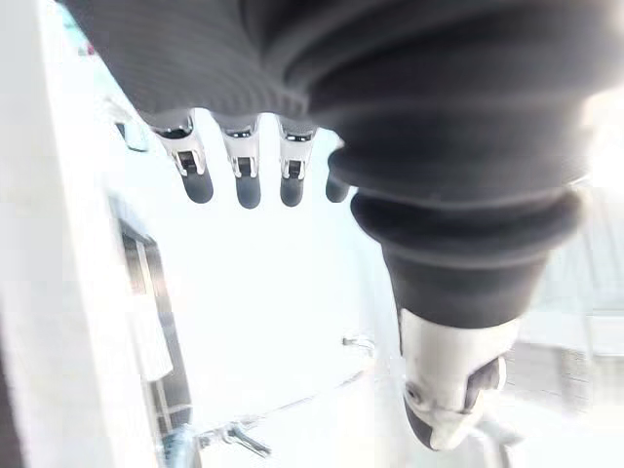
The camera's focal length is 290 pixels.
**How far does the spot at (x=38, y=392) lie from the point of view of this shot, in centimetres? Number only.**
6.2

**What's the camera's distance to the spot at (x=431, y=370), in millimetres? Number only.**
82

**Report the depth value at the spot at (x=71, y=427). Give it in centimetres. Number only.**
6.1

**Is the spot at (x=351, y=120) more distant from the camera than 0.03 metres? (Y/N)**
Y

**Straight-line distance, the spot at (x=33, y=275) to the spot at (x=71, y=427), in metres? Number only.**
0.054

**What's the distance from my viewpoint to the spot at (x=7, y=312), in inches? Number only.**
3.3

